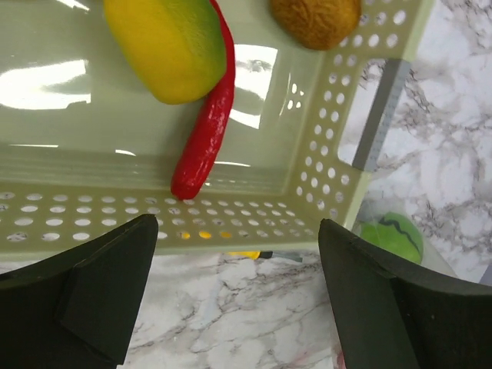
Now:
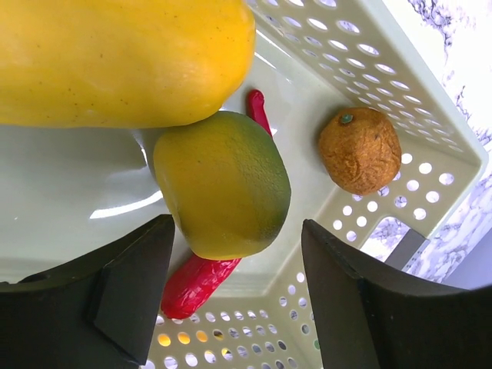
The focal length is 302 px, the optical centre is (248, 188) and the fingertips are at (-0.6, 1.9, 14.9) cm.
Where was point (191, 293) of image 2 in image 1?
[200, 162]
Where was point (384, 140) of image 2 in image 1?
out of view
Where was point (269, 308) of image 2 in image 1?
[288, 201]
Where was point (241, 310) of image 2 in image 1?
[256, 201]
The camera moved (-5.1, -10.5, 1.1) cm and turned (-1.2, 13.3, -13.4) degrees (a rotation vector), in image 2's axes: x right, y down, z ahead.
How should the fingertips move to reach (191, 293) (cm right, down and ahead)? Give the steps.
Same point in image 1: (200, 162)
Lens distortion: small
Corrected for the turn = (200, 162) rotated by (1.2, -13.3, 13.4) degrees = (133, 134)
Shift in y = 134 - 293 = -159 px
Pixels from centre = 134 - 188 = -54 px
Depth = (focal length * move down - pixels from centre * move ahead) / shift = (302 * (-10.5) - (-54) * 1.1) / (-159) = (-3171 - (-59.4)) / (-159) = -3111.6 / (-159) = 19.6 cm
Right of the camera = (x - centre x) * depth / focal length = (191 - 248) * 19.6 / 302 = -3.7 cm
Down from the camera = (y - centre y) * depth / focal length = (293 - 188) * 19.6 / 302 = 6.8 cm
From the fingertips = (right, down, depth) - fingertips = (-3.7, 6.8, 19.6) - (-0.6, 1.9, 14.9) = (-3.1, 4.9, 4.7) cm
Would closing now pinch that exact spot? no
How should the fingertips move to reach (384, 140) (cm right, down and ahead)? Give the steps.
Same point in image 1: out of view, so can't triangulate
Depth by eye: about 19.2 cm
Right of the camera: about 8.8 cm
Down from the camera: about -3.1 cm
From the fingertips = (right, down, depth) - fingertips = (8.8, -3.1, 19.2) - (-0.6, 1.9, 14.9) = (9.4, -5.0, 4.3) cm
Would closing now pinch that exact spot? no
